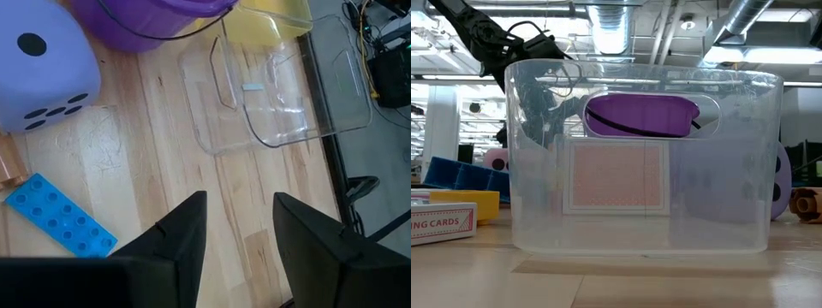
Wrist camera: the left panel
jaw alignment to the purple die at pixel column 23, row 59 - 14.1 centimeters to the left, 5.1 centimeters up
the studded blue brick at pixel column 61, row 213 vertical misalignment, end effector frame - 7.9 centimeters down
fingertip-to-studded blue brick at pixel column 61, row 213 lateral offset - 14.7 centimeters to the left
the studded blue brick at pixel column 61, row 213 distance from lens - 24.5 centimeters
